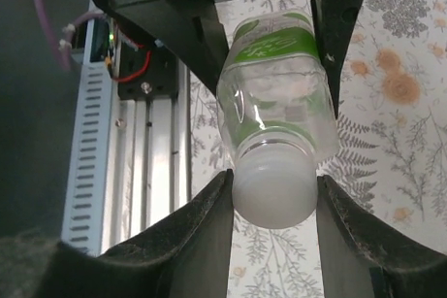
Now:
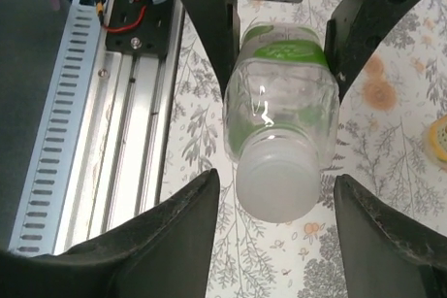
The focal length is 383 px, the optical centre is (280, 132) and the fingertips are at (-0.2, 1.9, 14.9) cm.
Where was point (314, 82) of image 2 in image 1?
[298, 73]
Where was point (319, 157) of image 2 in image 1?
[313, 156]
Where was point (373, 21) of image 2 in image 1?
out of view
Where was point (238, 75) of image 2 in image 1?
[222, 85]
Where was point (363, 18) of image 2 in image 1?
out of view
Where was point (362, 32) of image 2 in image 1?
[334, 8]
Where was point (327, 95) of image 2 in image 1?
[313, 85]
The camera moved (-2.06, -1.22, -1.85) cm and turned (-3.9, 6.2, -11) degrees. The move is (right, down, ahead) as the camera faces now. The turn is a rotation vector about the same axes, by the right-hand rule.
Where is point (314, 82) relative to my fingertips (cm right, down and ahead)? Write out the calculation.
In image 1: (298, 73)
Lens distortion: small
With the camera's turn undone = (298, 73) rotated by (3.9, -6.2, 11) degrees = (270, 47)
Parallax in x = 270 - 314 = -44 px
Pixels from centre = 270 - 280 = -10 px
Depth = (focal length · move right - pixels from centre · move ahead) / parallax = (383 · (-2.06) - (-10) · (-1.85)) / (-44) = (-788.98 - 18.5) / (-44) = -807.48 / (-44) = 18.4 cm
Right of the camera = (x - centre x) · depth / focal length = (314 - 280) · 18.4 / 383 = 1.6 cm
Down from the camera = (y - centre y) · depth / focal length = (82 - 132) · 18.4 / 383 = -2.4 cm
From the fingertips = (right, down, depth) - fingertips = (1.6, -2.4, 18.4) - (-0.2, 1.9, 14.9) = (1.8, -4.3, 3.5) cm
Between the fingers? no
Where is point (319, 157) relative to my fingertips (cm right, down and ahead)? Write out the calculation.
In image 1: (313, 156)
Lens distortion: small
With the camera's turn undone = (313, 156) rotated by (3.9, -6.2, 11) degrees = (269, 132)
Parallax in x = 269 - 319 = -50 px
Pixels from centre = 269 - 280 = -11 px
Depth = (focal length · move right - pixels from centre · move ahead) / parallax = (383 · (-2.06) - (-11) · (-1.85)) / (-50) = (-788.98 - 20.35) / (-50) = -809.33 / (-50) = 16.2 cm
Right of the camera = (x - centre x) · depth / focal length = (319 - 280) · 16.2 / 383 = 1.6 cm
Down from the camera = (y - centre y) · depth / focal length = (157 - 132) · 16.2 / 383 = 1.1 cm
From the fingertips = (right, down, depth) - fingertips = (1.6, 1.1, 16.2) - (-0.2, 1.9, 14.9) = (1.8, -0.8, 1.3) cm
Between the fingers? maybe
